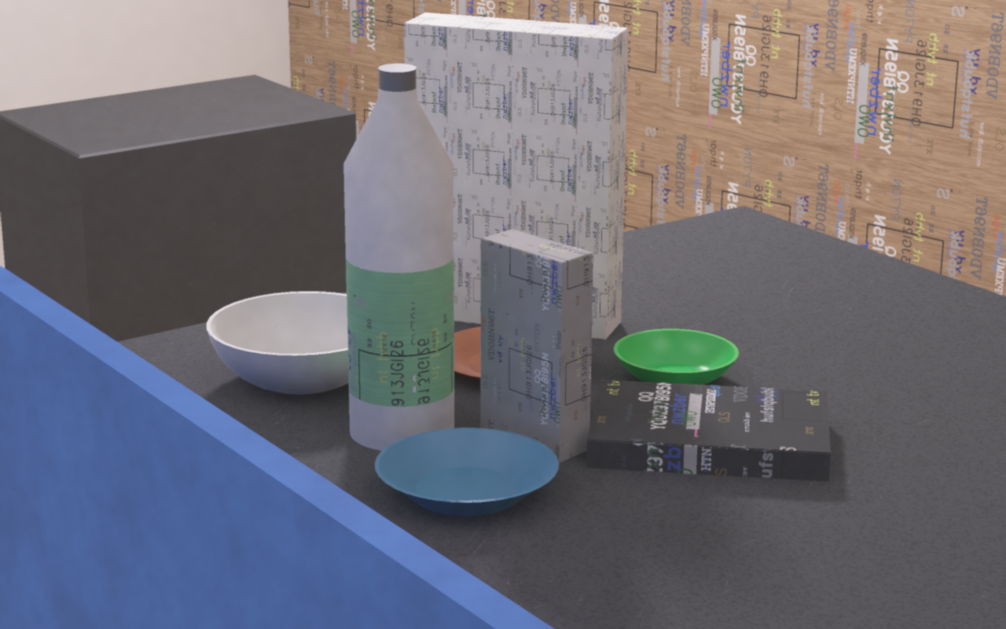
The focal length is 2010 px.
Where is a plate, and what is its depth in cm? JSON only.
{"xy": [466, 469], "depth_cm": 160.9}
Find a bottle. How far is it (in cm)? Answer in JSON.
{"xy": [399, 270], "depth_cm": 160.0}
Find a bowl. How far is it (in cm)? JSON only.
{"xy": [285, 334], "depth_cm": 185.4}
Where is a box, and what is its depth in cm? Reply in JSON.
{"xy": [529, 140], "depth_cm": 186.4}
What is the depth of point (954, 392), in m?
1.78
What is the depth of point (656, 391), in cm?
171.4
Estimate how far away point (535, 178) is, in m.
1.87
